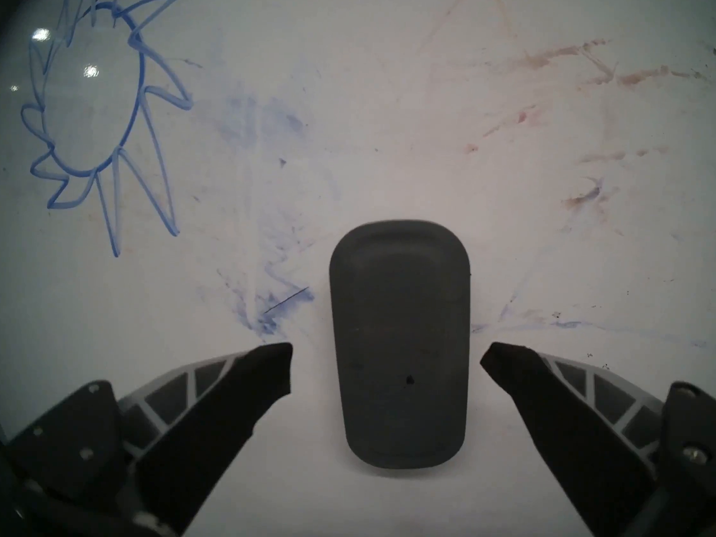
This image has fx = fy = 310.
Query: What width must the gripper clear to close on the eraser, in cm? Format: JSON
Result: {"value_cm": 5.9}
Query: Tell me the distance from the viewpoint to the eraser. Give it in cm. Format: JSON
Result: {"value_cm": 13.2}
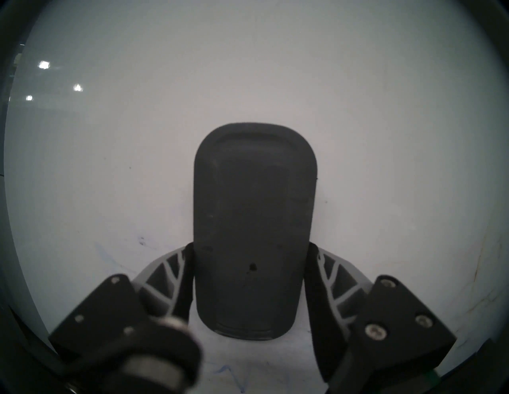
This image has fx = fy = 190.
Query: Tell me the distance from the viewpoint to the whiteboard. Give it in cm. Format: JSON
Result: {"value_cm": 9.9}
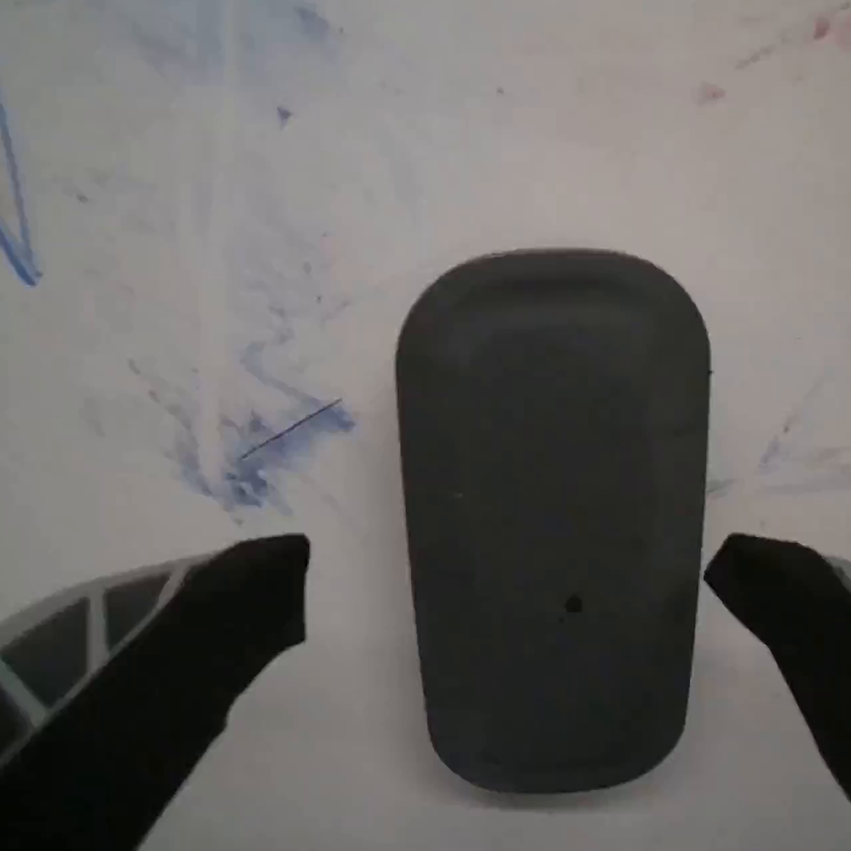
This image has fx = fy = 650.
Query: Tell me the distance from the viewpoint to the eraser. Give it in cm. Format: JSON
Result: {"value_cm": 12.5}
